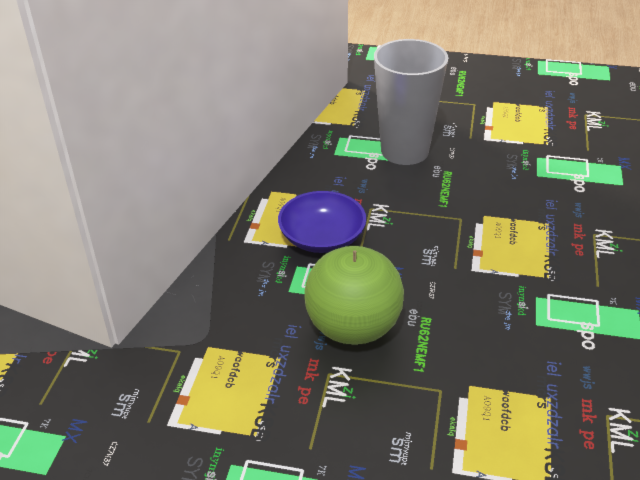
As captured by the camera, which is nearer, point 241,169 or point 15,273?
point 15,273

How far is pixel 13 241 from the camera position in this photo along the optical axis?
0.644 m

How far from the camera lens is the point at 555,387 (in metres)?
0.640

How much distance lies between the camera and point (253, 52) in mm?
756

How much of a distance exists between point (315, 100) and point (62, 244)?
39.5cm

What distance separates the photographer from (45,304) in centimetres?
68.3

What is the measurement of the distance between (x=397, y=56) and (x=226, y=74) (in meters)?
0.210

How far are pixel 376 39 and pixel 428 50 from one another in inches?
73.50

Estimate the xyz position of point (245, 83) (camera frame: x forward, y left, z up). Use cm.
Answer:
(75.8, 6.9, 14.6)

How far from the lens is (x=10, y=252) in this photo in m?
0.656

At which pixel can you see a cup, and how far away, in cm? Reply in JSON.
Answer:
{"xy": [408, 97], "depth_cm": 80.4}

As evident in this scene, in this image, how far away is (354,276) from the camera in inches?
24.92

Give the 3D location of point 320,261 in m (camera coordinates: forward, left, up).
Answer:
(0.659, 0.000, -0.017)

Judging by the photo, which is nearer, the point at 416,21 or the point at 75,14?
the point at 75,14

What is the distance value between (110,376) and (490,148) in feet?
1.553

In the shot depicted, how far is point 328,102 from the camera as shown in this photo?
3.148ft

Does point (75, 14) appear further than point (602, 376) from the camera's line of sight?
No

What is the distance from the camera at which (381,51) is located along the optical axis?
829 mm
